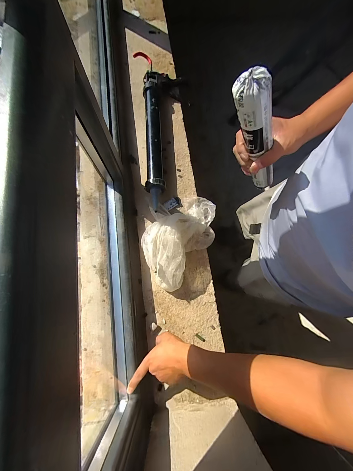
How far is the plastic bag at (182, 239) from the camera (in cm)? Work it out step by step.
Edge pixels: (205, 198), (167, 292)
True size ≈ 28.9 cm
Size in pixels = √((205 − 167)² + (292 − 198)²) = 101 px
Focal length ≈ 200 px
Depth = focal length × true size / size in pixels = 200 × 28.9 / 101 = 57.2 cm
